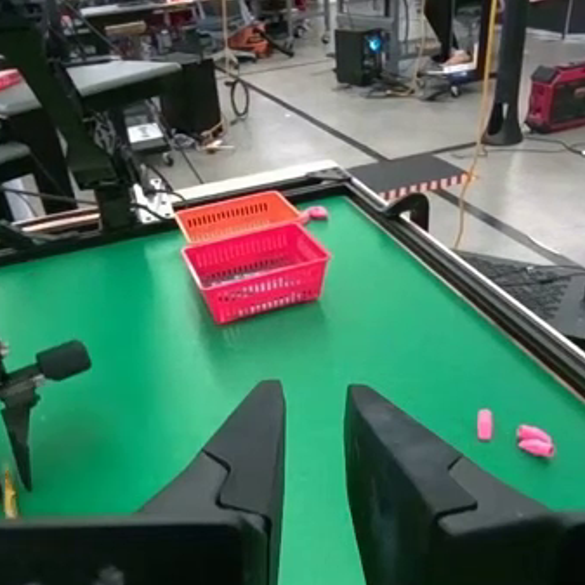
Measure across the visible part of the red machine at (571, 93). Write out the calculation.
Physical span ≈ 38.9 cm
Endpoints: (567, 64), (576, 126)
Apparent span = √((576 - 567)² + (126 - 64)²) = 63 px
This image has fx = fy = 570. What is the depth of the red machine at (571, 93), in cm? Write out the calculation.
Depth = focal length · physical span / apparent span = 570 · 38.9 / 63 = 352.0 cm
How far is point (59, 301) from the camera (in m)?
0.71
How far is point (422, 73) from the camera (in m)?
4.45
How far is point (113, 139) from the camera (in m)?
0.81
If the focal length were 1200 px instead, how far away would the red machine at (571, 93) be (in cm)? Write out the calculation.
Depth = focal length · physical span / apparent span = 1200 · 38.9 / 63 = 741.0 cm
